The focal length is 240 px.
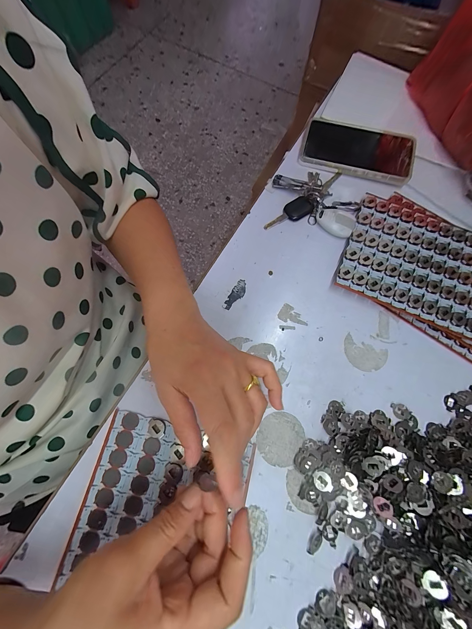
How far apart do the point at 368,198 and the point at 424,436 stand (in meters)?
0.307

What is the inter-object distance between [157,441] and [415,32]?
713 mm

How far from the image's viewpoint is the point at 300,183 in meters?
0.344

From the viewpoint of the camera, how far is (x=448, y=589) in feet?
0.681

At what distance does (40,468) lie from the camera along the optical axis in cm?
27.2

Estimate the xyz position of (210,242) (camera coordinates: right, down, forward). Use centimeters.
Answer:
(-12.7, -36.0, 118.1)

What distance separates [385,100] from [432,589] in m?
0.755

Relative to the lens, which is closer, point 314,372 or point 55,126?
point 55,126

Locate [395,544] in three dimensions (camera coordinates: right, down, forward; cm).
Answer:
(15.5, 22.5, 23.1)

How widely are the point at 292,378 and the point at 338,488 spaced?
0.116 metres

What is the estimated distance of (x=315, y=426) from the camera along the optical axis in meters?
0.267

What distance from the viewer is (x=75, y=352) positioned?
246 mm

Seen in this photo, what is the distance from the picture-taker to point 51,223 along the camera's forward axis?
0.614 ft

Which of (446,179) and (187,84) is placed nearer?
(446,179)

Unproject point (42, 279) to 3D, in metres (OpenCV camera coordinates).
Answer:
(-0.154, -0.028, 0.189)

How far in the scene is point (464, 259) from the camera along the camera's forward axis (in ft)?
1.024

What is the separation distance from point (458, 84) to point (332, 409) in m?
0.466

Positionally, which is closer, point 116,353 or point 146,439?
point 146,439

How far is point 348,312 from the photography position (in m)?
0.303

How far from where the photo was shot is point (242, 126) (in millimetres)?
1495

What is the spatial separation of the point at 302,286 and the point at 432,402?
0.203 metres

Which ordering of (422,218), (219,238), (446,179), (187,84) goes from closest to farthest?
(422,218) → (446,179) → (219,238) → (187,84)

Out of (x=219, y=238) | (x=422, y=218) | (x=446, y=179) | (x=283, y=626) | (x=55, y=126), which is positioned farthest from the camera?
(x=219, y=238)
